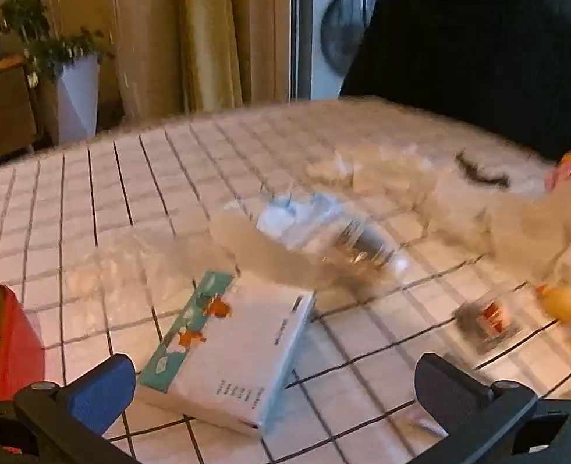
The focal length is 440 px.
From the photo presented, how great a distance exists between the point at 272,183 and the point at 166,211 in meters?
0.12

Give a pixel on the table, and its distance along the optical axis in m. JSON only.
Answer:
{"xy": [46, 191], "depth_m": 0.485}

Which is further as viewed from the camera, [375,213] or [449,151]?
[449,151]

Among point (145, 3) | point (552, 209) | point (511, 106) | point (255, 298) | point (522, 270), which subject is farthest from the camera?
point (145, 3)

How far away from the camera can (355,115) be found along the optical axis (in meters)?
0.67

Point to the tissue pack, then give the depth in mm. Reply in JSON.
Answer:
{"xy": [227, 351], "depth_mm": 267}

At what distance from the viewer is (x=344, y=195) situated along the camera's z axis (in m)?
0.47

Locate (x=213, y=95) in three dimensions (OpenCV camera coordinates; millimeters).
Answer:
(-281, -542, 1660)

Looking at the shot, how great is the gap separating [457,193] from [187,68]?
1.46 m

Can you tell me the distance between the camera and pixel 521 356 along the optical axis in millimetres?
284

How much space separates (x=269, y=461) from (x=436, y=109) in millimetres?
670

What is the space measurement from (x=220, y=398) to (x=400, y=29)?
77.2 cm

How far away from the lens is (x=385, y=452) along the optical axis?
0.23 metres

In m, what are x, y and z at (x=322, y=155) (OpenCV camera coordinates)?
(0.047, -0.097, 0.549)

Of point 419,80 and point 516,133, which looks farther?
point 419,80

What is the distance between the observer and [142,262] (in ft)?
1.23

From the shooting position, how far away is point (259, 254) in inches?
13.52

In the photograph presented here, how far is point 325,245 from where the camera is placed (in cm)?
32.8

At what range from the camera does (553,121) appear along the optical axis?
0.60 metres
